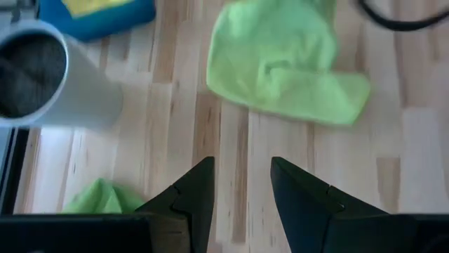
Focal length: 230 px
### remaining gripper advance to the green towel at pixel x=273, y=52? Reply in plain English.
The approach-axis offset between the TCP and the green towel at pixel x=273, y=52 is 284 mm.

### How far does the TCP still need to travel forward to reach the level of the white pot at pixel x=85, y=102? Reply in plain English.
The forward offset of the white pot at pixel x=85, y=102 from the gripper's fingertips along the gripper's pointing direction is 206 mm.

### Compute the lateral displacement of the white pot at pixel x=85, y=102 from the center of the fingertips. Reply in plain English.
The lateral shift required before the jaws line up with the white pot at pixel x=85, y=102 is 205 mm to the left.

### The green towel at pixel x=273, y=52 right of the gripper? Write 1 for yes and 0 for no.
1

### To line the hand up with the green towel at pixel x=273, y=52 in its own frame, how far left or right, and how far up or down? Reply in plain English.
Aligning the claw with the green towel at pixel x=273, y=52 in the tool frame takes 65 mm to the right and 46 mm up.

